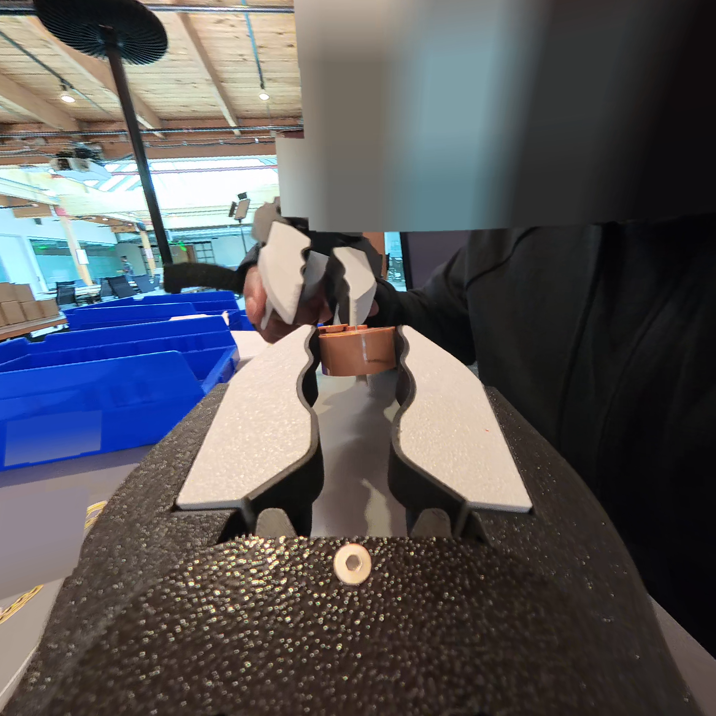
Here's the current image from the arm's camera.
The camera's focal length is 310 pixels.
the spot at pixel (695, 267) range from camera = 16.1 cm.
the spot at pixel (135, 67) observed depth = 364.4 cm.
distance from the spot at pixel (135, 67) to the spot at pixel (695, 267) = 567.5 cm.
point-to-point distance the spot at pixel (183, 366)–the spot at pixel (410, 321) = 28.5 cm.
